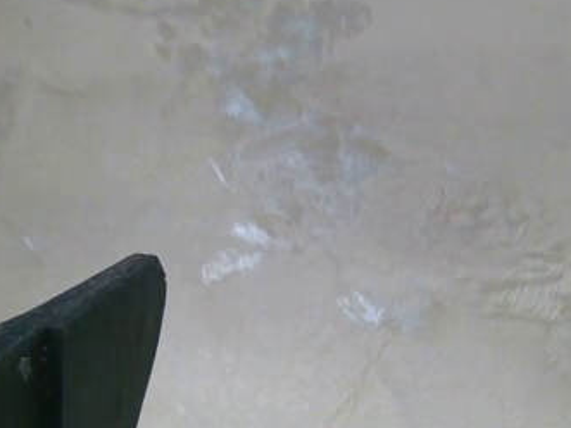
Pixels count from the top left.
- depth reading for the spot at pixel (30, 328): 107 millimetres
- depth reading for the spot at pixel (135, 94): 441 millimetres
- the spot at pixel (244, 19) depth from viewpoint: 432 millimetres
